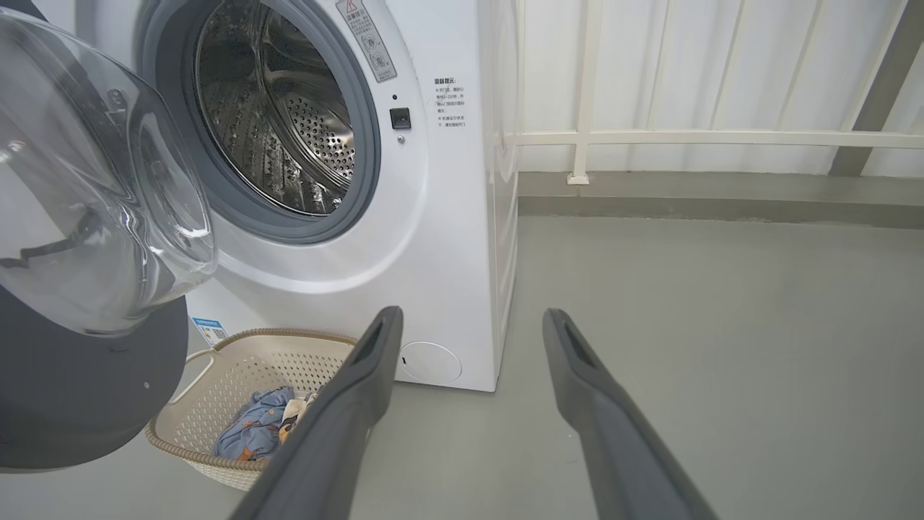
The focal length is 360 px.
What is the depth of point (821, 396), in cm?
54.1
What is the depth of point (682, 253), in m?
0.933
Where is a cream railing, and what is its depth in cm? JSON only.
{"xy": [722, 136], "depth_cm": 100.2}
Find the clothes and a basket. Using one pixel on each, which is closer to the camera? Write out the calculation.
Clothes: at (250, 437), depth ≈ 50.1 cm
Basket: at (266, 361), depth ≈ 62.1 cm
Depths: 50.1 < 62.1
Closer: clothes
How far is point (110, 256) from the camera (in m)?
0.265
